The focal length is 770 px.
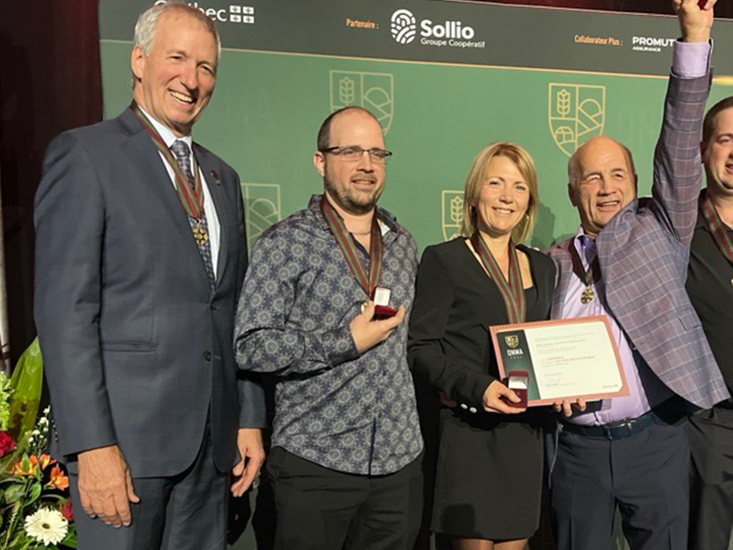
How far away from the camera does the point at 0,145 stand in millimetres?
3457

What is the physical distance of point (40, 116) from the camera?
344 cm

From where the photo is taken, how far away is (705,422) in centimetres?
229

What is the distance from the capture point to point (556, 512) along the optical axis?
91.7 inches

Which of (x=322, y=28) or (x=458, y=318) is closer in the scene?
(x=458, y=318)

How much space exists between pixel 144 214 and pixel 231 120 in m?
1.27

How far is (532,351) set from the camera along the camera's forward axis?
211cm

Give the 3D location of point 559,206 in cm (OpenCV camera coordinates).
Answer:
(83, -30, 326)

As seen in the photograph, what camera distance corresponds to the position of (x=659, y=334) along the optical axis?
2162 mm

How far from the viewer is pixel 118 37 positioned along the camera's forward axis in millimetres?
2916

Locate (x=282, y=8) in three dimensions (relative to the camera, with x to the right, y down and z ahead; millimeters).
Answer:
(-314, -1016, 3024)

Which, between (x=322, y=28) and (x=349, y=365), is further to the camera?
(x=322, y=28)

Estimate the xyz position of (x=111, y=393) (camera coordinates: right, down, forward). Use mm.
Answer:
(-586, 276, 1865)

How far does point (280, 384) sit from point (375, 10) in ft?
5.39

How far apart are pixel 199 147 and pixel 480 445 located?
1.16 metres

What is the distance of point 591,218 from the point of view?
7.92 ft

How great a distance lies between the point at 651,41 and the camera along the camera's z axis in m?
3.24

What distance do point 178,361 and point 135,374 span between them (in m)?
0.10

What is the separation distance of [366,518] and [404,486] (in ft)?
0.45

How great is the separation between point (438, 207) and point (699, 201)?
110 centimetres

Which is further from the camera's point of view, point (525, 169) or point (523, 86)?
point (523, 86)
